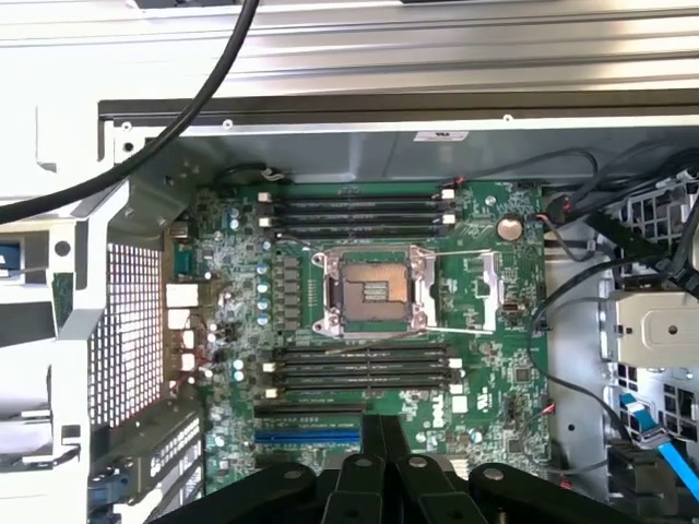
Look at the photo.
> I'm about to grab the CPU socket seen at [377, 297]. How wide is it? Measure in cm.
8.6 cm
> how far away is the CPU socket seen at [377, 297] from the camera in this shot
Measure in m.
0.356 m
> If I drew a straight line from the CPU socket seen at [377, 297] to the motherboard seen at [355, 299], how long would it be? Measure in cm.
1.8 cm
